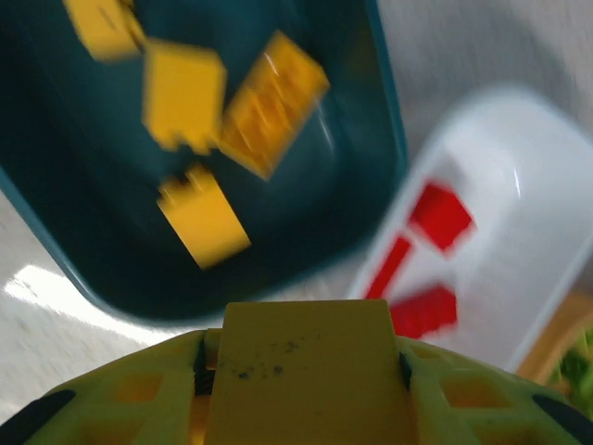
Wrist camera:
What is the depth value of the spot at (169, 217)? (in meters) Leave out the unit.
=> 0.187
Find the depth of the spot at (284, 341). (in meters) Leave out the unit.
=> 0.074
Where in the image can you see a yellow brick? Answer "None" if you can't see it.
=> (306, 371)
